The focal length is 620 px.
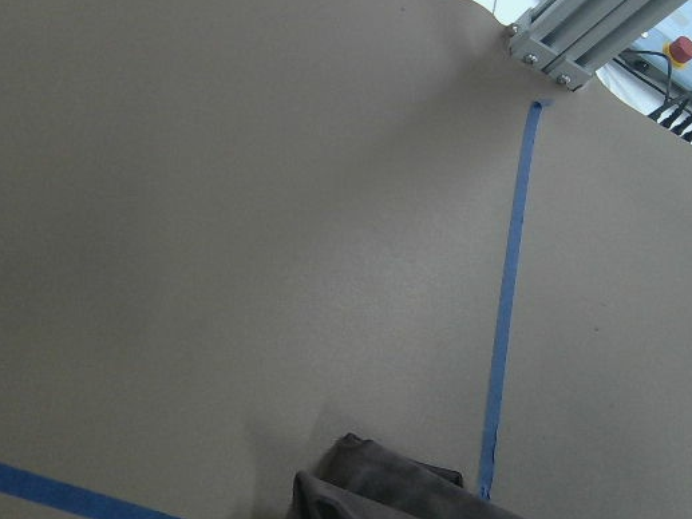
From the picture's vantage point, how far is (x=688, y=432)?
0.425 metres

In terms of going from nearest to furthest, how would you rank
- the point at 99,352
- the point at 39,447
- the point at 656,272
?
1. the point at 39,447
2. the point at 99,352
3. the point at 656,272

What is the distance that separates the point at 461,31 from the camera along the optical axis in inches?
18.14

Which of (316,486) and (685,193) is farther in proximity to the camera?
(685,193)

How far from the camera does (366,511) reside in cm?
30.3

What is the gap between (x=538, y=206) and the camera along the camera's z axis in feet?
1.432

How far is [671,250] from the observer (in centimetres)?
48.3

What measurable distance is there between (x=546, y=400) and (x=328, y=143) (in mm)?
206

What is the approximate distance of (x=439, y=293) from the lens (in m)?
0.375

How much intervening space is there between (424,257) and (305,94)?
0.124 meters

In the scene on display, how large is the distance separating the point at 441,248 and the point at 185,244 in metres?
0.157

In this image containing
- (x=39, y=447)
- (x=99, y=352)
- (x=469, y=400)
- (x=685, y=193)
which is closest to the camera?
(x=39, y=447)

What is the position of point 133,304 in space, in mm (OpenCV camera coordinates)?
(-102, 21, 297)

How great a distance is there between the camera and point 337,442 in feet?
1.042

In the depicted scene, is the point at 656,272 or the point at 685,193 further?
the point at 685,193

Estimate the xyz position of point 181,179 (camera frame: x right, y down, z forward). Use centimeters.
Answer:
(-8.7, -4.2, 32.9)

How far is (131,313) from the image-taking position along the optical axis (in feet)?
0.969

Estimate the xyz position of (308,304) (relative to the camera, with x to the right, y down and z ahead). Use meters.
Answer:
(-0.020, 0.024, 0.336)

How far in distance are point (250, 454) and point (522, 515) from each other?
0.160m

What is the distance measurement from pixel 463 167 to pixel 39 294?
0.882ft

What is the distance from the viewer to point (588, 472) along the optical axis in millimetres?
378

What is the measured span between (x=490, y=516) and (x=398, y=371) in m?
0.090

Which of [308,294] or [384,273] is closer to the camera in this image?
[308,294]
